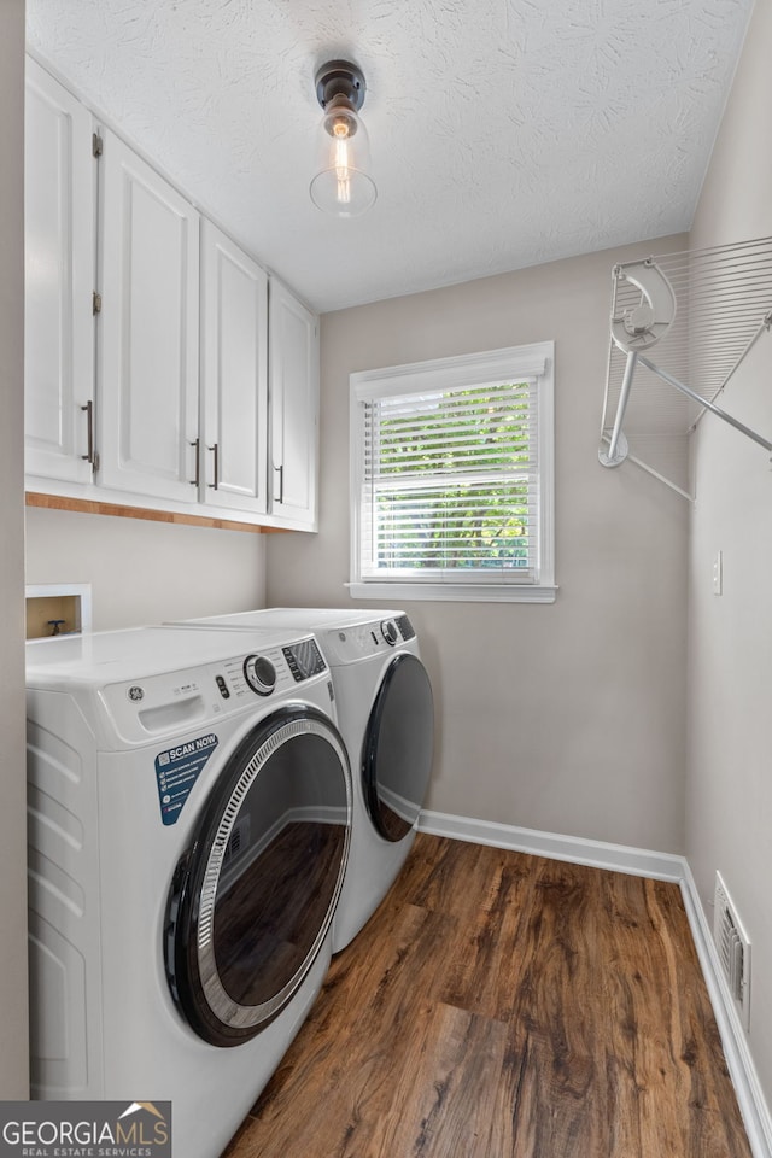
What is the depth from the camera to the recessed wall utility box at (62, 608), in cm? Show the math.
Edge pixels: (26, 611), (92, 611)
Real size across the line of sight ≈ 20.3 cm
Size in pixels = 92 - 26 = 66 px
Focal length ≈ 540 px
Distance = focal length * real size / size in pixels = 540 * 20.3 / 66 = 166.1 cm
